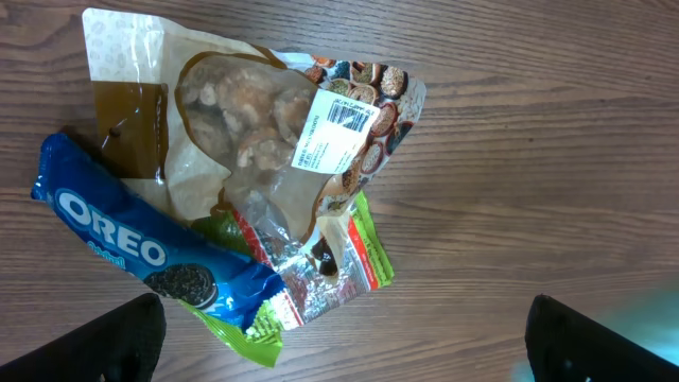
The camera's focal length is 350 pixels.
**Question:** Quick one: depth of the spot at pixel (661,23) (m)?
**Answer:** 0.322

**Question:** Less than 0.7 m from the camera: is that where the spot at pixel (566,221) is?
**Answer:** Yes

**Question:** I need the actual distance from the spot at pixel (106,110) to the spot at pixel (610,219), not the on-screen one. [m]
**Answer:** 0.500

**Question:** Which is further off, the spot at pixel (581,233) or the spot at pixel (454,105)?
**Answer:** spot at pixel (581,233)

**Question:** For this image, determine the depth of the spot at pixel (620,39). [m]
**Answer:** 0.318

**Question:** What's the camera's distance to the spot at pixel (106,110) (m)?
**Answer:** 0.245

